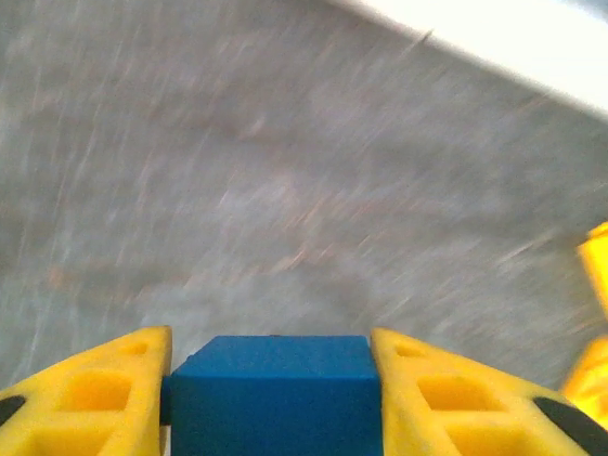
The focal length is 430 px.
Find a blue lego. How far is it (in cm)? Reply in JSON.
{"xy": [251, 395], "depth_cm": 7.3}
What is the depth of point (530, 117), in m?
0.197
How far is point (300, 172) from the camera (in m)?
0.205
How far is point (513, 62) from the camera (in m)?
0.173
